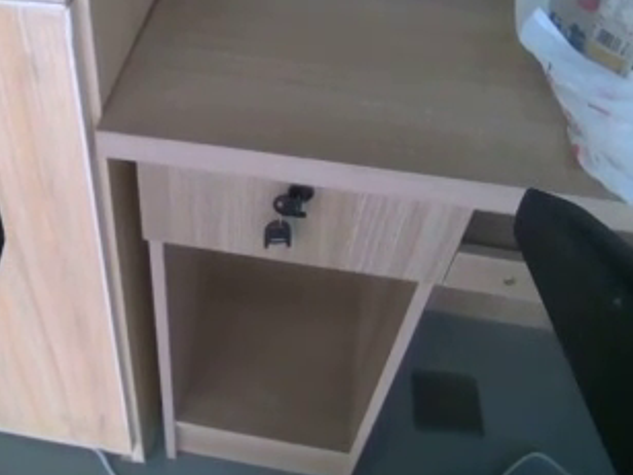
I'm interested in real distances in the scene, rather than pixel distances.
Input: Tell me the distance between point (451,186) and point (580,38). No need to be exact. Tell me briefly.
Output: Approximately 15 centimetres.
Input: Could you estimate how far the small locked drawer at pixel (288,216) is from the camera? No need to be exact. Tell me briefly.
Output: Close to 55 centimetres.
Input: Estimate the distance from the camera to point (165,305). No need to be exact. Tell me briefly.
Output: It's roughly 70 centimetres from the lens.
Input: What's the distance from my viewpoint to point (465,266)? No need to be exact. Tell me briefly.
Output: About 61 centimetres from the camera.
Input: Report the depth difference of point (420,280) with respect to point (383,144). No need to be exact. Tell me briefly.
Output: Roughly 9 centimetres farther from the camera.
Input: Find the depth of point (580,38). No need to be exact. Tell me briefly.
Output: The depth is 54 centimetres.
